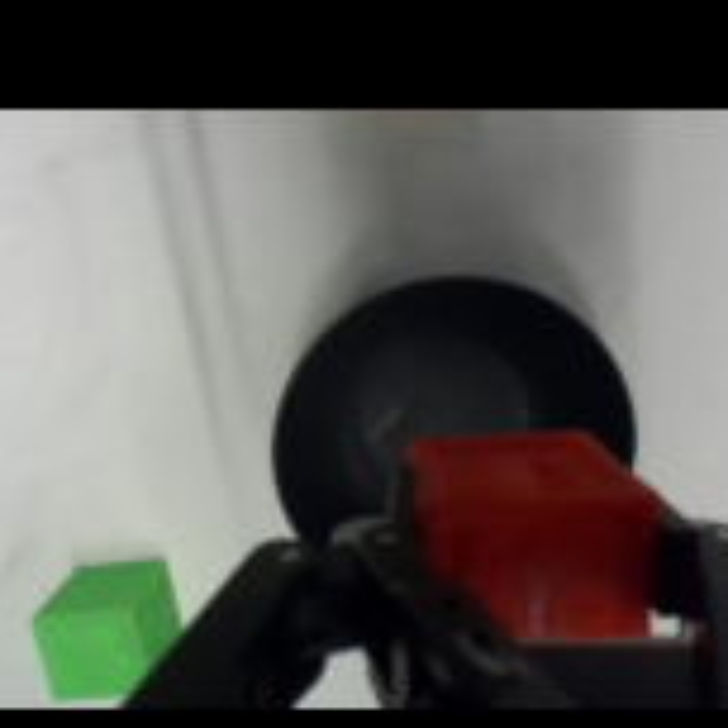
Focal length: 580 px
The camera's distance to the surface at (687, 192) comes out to 30.0 cm.
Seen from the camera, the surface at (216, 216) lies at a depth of 31.8 cm.
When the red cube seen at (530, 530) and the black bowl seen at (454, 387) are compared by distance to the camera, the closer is the red cube.
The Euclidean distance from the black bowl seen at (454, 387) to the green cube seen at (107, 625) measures 23.1 cm.
